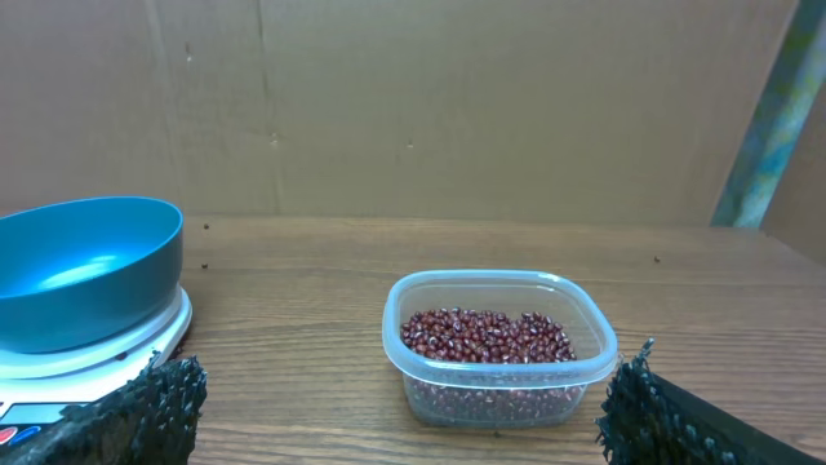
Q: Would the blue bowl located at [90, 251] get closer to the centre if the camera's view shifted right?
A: No
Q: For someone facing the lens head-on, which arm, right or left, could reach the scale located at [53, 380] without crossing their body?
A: Right
